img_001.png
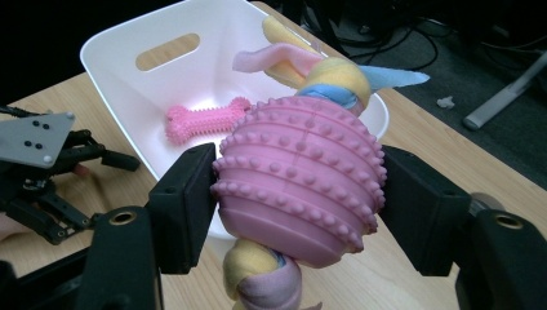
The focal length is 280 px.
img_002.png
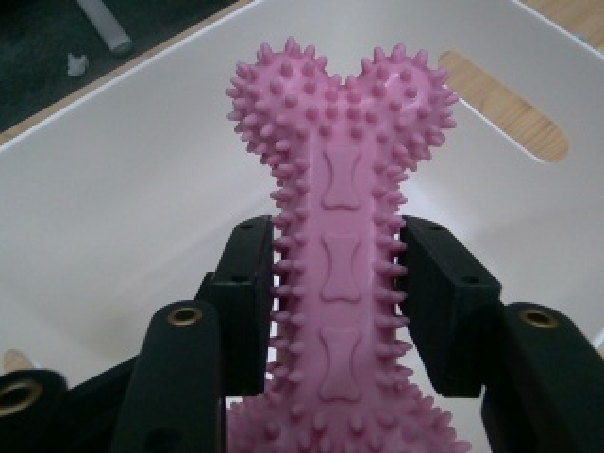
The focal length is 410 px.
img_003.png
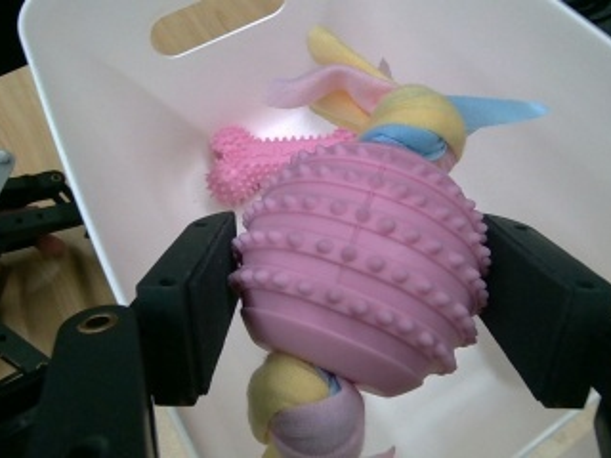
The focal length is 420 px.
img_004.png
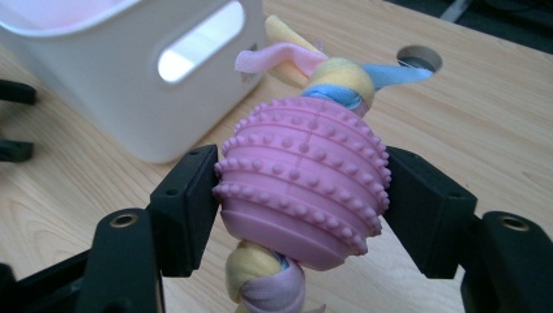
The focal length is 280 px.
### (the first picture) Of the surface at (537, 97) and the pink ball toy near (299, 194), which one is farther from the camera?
surface at (537, 97)

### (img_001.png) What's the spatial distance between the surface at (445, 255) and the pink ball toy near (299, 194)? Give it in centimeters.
4.2

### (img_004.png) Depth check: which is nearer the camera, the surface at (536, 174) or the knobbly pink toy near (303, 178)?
knobbly pink toy near (303, 178)

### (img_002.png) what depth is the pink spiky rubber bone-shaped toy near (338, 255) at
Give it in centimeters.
7.9

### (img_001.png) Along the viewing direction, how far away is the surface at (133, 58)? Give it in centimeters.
31.1

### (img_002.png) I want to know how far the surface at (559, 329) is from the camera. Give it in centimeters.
6.5

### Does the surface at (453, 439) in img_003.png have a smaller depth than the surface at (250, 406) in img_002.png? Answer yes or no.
no

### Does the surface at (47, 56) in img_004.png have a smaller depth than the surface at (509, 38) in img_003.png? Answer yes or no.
yes

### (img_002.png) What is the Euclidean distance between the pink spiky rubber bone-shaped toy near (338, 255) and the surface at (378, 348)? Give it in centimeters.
1.8

